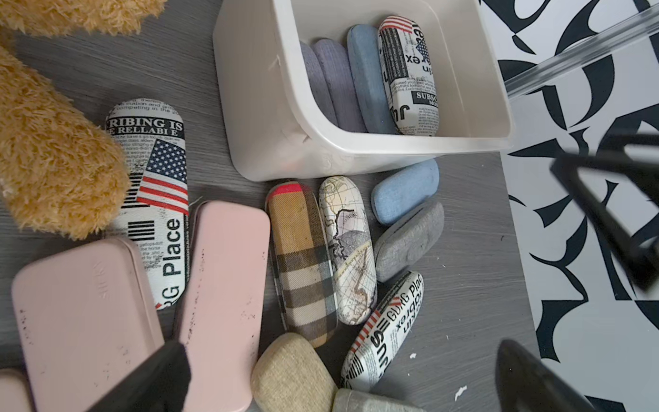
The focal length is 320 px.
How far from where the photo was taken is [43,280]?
21.0cm

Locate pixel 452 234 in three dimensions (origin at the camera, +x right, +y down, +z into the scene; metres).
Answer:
(0.217, 0.044, 0.567)

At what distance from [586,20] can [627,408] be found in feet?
2.33

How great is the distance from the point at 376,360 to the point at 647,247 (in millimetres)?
249

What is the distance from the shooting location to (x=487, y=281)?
23.88 inches

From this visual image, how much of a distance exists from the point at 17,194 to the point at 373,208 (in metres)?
0.34

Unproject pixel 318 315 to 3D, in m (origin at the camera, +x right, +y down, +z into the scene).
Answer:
(-0.010, 0.100, 0.326)

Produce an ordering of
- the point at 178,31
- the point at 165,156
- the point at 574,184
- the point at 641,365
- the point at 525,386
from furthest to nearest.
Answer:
the point at 641,365 → the point at 178,31 → the point at 165,156 → the point at 574,184 → the point at 525,386

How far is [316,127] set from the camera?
0.19 metres

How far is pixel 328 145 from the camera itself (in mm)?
195

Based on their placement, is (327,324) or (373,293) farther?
(373,293)

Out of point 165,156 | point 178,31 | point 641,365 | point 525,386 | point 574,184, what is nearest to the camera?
point 525,386

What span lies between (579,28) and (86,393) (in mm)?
928

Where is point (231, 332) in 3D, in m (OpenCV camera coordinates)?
(-0.082, 0.099, 0.278)

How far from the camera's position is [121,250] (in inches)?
8.77

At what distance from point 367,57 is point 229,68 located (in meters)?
0.16

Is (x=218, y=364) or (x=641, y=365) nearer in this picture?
(x=218, y=364)

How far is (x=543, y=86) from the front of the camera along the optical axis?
761 mm

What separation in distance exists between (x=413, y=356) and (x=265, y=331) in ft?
0.74

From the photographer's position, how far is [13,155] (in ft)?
0.62

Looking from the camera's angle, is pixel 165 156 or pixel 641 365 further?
pixel 641 365

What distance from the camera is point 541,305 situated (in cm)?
74.2

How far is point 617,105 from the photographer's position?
64.6 centimetres
